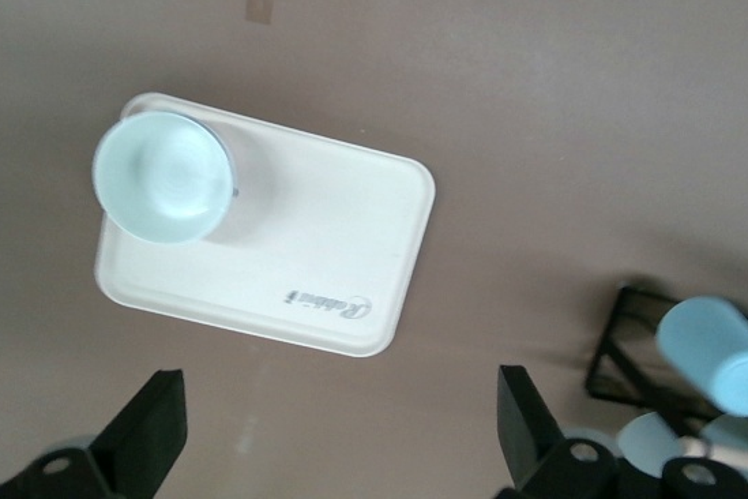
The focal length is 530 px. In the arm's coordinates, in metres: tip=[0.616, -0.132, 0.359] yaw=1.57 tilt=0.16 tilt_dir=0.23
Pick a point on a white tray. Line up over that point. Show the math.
White tray: at (308, 263)
Where the gripper would land: (352, 151)
Offset right in the image ≈ -0.049 m
Offset up in the image ≈ -0.116 m
Image right, in the arm's axes = (cos(yaw), sin(yaw)) = (cos(1.57), sin(1.57)) = (0.001, 1.000)
Image up, in the arm's axes = (-sin(yaw), cos(yaw)) = (-1.000, 0.001)
Move = offset right × image right + offset up × image up = -0.049 × (0.001, 1.000) + (-0.116) × (-1.000, 0.001) = (0.116, -0.049) m
New position = tip + move = (0.616, -0.132) + (0.116, -0.049) = (0.732, -0.181) m
Length of the move = √(0.116² + (-0.049)²) = 0.126 m
Lined up before moving (within 0.02 m)? 0.126 ≥ 0.02, so no
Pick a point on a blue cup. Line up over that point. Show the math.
Blue cup: at (707, 341)
Where the gripper would land: (352, 151)
Offset right in the image ≈ 0.299 m
Offset up in the image ≈ -0.148 m
Image right, in the arm's axes = (cos(yaw), sin(yaw)) = (cos(1.57), sin(1.57)) = (0.001, 1.000)
Image up, in the arm's axes = (-sin(yaw), cos(yaw)) = (-1.000, 0.001)
Move = offset right × image right + offset up × image up = 0.299 × (0.001, 1.000) + (-0.148) × (-1.000, 0.001) = (0.148, 0.299) m
New position = tip + move = (0.616, -0.132) + (0.148, 0.299) = (0.764, 0.167) m
Length of the move = √(0.148² + 0.299²) = 0.334 m
Lined up before moving (within 0.02 m)? 0.334 ≥ 0.02, so no
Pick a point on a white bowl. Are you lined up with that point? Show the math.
White bowl: at (162, 171)
Where the gripper would land: (352, 151)
Offset right in the image ≈ -0.181 m
Offset up in the image ≈ -0.012 m
Image right, in the arm's axes = (cos(yaw), sin(yaw)) = (cos(1.57), sin(1.57)) = (0.001, 1.000)
Image up, in the arm's axes = (-sin(yaw), cos(yaw)) = (-1.000, 0.001)
Move = offset right × image right + offset up × image up = -0.181 × (0.001, 1.000) + (-0.012) × (-1.000, 0.001) = (0.012, -0.181) m
New position = tip + move = (0.616, -0.132) + (0.012, -0.181) = (0.628, -0.313) m
Length of the move = √(0.012² + (-0.181)²) = 0.181 m
Lined up (within 0.02 m)? 0.181 ≥ 0.02, so no
